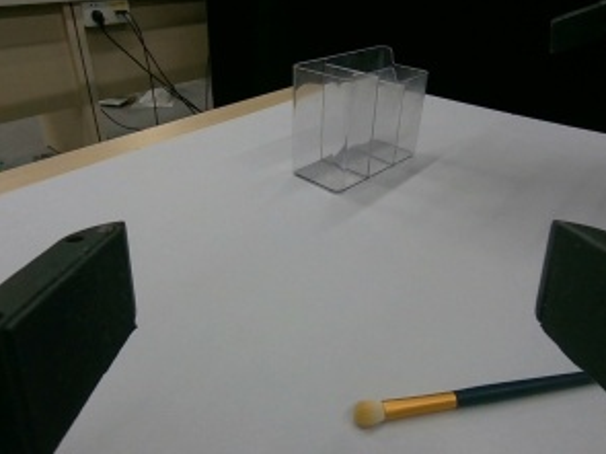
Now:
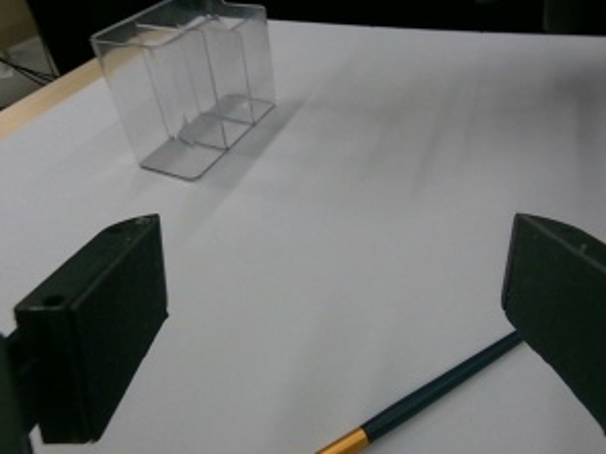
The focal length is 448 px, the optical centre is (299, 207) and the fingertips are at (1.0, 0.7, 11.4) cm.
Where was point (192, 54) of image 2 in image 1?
[361, 97]
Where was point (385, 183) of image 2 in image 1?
[505, 232]
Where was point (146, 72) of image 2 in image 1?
[321, 104]
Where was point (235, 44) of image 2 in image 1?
[398, 95]
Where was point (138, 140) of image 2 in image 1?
[298, 155]
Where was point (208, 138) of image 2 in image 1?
[352, 166]
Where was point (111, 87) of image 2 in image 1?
[295, 108]
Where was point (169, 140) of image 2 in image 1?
[320, 161]
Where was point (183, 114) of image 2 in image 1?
[340, 143]
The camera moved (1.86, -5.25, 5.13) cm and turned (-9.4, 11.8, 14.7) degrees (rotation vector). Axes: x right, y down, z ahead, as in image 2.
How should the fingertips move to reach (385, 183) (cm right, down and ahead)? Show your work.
In image 1: (505, 232)
Lens distortion: small
Without the rotation = (505, 232) rotated by (9.4, -11.8, -14.7) degrees = (395, 121)
Parallax in y = 121 - 183 = -62 px
Pixels from centre = 121 - 207 = -86 px
Depth = (focal length * move down - pixels from centre * move ahead) / parallax = (448 * (-5.25) - (-86) * 5.13) / (-62) = (-2352 - (-441.18)) / (-62) = -1910.82 / (-62) = 30.8 cm
Right of the camera = (x - centre x) * depth / focal length = (385 - 299) * 30.8 / 448 = 5.9 cm
Down from the camera = (y - centre y) * depth / focal length = (183 - 207) * 30.8 / 448 = -1.7 cm
Offset = (right, down, depth) - fingertips = (5.9, -1.7, 30.8) - (1.0, 0.7, 11.4) = (4.9, -2.4, 19.4) cm
Between the fingers? no
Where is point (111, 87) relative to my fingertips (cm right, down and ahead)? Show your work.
In image 1: (295, 108)
Lens distortion: small
Without the rotation = (295, 108) rotated by (9.4, -11.8, -14.7) degrees = (162, 41)
Parallax in x = 162 - 111 = 51 px
Pixels from centre = 162 - 299 = -137 px
Depth = (focal length * move right - pixels from centre * move ahead) / parallax = (448 * 1.86 - (-137) * 5.13) / 51 = (833.28 - (-702.81)) / 51 = 1536.09 / 51 = 30.1 cm
Right of the camera ~ -12.8 cm
Down from the camera ~ -8.2 cm
Offset = (right, down, depth) - fingertips = (-12.8, -8.2, 30.1) - (1.0, 0.7, 11.4) = (-13.8, -8.9, 18.7) cm
Between the fingers? no
